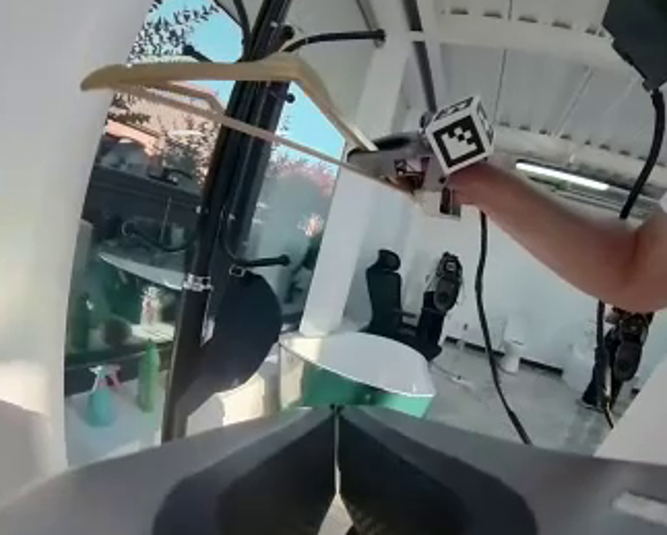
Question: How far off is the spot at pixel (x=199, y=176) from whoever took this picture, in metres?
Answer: 1.068 metres

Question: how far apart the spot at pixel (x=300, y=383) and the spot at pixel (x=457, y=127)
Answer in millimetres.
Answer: 1067 millimetres

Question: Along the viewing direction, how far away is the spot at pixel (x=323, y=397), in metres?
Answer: 1.072 metres

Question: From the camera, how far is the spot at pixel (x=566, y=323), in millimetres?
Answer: 3336 millimetres

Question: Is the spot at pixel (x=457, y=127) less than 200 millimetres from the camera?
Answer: no

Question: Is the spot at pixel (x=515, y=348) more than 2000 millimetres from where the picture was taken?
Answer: yes

